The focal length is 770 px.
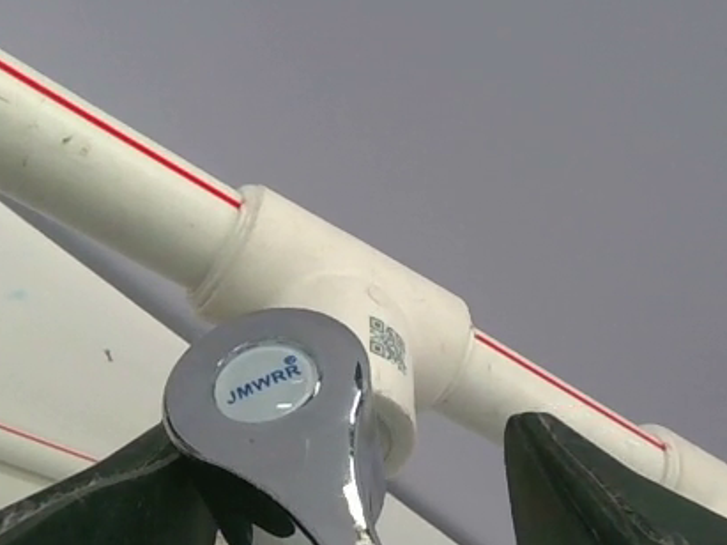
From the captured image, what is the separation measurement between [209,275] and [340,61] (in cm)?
42.5

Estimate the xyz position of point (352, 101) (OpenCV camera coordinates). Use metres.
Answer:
(-0.008, -0.125, 0.572)

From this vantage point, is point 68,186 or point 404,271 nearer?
point 68,186

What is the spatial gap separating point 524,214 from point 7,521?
538mm

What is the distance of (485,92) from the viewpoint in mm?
549

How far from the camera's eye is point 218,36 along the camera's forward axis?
1.869 feet

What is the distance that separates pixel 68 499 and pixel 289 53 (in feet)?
1.67

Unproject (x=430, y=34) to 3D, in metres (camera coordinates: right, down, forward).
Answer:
(0.047, -0.164, 0.538)

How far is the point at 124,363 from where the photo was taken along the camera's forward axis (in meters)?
0.63

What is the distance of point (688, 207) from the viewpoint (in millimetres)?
557

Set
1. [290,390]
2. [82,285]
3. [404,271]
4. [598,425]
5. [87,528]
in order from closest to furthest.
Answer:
[87,528] → [290,390] → [404,271] → [598,425] → [82,285]

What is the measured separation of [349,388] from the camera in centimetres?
10.6

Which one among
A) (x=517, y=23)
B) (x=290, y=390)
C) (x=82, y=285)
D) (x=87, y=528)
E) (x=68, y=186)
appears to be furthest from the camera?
(x=82, y=285)

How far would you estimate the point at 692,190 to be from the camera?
55.0 centimetres

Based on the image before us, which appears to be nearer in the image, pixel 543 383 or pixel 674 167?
pixel 543 383

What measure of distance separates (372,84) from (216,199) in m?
0.42

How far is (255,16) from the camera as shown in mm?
558

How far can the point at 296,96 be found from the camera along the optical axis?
1.897ft

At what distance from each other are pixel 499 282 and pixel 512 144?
115mm

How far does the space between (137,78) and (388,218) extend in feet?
0.72

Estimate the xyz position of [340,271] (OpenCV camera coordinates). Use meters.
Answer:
(-0.005, 0.000, 0.168)

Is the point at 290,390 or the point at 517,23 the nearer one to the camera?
the point at 290,390

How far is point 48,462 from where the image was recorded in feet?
1.71
